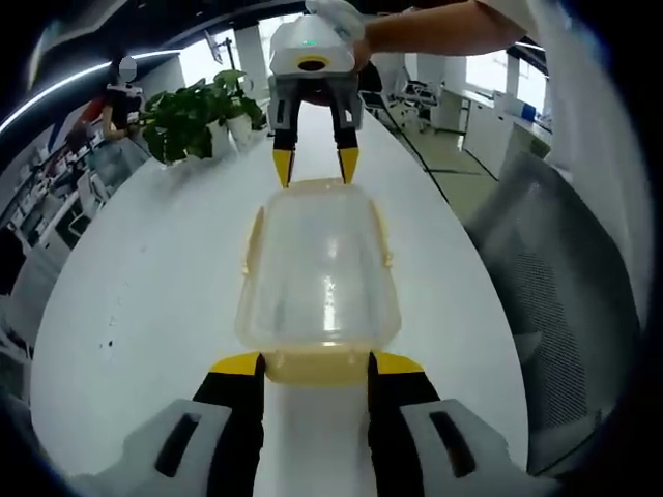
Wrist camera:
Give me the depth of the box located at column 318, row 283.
20.8 cm
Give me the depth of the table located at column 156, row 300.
26.3 cm
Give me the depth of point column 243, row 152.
58.7 cm
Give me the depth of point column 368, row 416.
16.1 cm
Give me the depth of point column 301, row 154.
52.2 cm
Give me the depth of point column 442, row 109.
268.0 cm
